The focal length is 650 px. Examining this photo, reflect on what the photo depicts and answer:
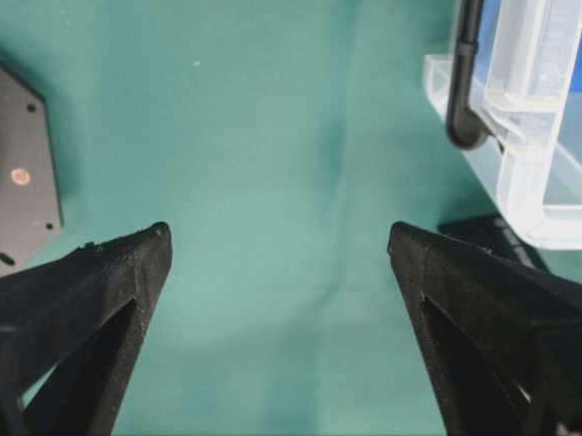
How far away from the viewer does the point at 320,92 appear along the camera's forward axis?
0.396 m

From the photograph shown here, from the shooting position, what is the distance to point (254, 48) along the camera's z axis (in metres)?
0.381

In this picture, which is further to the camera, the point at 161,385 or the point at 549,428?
the point at 161,385

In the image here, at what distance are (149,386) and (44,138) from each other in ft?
0.711

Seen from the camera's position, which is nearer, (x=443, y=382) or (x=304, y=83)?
(x=443, y=382)

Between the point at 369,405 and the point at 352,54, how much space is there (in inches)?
11.21

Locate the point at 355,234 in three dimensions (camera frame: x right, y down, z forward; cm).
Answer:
(4.4, 1.1, 44.7)

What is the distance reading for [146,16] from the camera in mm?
368

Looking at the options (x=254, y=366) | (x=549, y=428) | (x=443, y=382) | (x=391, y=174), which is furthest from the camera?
(x=254, y=366)

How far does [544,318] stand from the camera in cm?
9.8

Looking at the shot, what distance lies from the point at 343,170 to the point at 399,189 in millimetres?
41

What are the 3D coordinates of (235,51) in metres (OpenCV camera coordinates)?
(-0.033, -0.098, 0.381)

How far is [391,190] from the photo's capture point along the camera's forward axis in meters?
0.432

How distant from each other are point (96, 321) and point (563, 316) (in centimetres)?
7.8

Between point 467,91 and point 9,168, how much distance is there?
27.2 cm

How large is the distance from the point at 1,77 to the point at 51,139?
0.048 metres

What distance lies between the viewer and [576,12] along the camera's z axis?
0.227 m

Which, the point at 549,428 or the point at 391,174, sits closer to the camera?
the point at 549,428

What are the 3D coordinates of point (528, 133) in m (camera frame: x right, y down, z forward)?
(0.091, -0.032, 0.251)

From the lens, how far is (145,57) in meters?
0.379

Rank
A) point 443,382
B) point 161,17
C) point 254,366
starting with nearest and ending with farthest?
point 443,382 < point 161,17 < point 254,366

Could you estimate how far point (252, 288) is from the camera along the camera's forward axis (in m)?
0.464

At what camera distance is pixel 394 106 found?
0.403m
